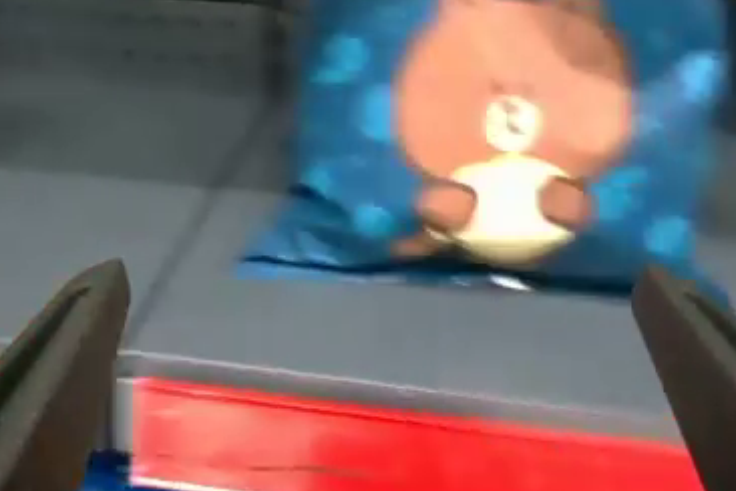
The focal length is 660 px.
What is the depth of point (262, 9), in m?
0.459
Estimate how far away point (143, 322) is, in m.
0.267
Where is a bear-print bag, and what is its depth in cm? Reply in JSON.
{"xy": [513, 71], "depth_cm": 26.4}
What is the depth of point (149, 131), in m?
0.419
